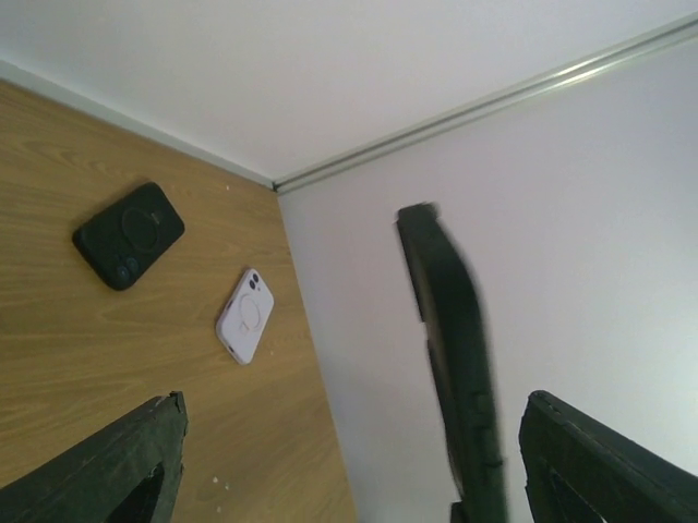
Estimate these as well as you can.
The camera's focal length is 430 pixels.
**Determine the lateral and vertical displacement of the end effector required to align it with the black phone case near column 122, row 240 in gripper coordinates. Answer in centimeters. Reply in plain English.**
The alignment correction needed for the black phone case near column 122, row 240 in the tool frame is 24.0 cm to the left and 9.8 cm down.

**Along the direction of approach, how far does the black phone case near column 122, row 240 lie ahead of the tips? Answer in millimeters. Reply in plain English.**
Projected onto the approach axis, the distance from the fingertips to the black phone case near column 122, row 240 comes to 348 mm.

